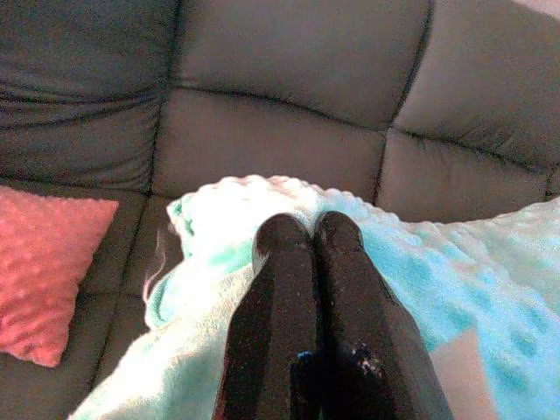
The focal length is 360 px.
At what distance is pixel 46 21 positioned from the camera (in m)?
0.595

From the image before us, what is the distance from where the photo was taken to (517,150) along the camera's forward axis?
0.956m

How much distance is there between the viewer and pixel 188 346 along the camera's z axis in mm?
87

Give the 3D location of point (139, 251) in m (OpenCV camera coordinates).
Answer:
(-0.261, 0.070, 0.638)

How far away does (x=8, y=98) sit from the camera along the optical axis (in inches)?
24.31

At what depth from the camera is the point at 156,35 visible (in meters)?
0.687

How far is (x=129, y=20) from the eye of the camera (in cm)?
64.5

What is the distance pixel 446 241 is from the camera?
135mm

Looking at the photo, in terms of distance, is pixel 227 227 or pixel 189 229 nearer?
pixel 227 227

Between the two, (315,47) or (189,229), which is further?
(315,47)

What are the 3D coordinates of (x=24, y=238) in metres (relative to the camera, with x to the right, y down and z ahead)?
(-0.326, 0.032, 0.443)

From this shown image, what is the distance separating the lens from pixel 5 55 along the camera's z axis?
59.6 cm

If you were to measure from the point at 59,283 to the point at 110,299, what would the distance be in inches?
4.29

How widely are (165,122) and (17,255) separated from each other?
16.88 inches

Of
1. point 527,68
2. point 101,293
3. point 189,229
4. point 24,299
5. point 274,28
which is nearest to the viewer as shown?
point 189,229

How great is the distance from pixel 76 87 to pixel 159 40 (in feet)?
0.592

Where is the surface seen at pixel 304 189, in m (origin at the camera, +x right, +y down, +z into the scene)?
(0.007, -0.008, 0.126)

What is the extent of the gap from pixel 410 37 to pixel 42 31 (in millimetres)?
721

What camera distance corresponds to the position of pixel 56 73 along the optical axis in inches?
24.76

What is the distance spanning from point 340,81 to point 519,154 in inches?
22.04

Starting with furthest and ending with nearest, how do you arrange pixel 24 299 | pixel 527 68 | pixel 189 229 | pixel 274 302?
1. pixel 527 68
2. pixel 24 299
3. pixel 189 229
4. pixel 274 302

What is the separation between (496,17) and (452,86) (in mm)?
175

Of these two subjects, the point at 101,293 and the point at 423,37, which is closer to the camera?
the point at 101,293
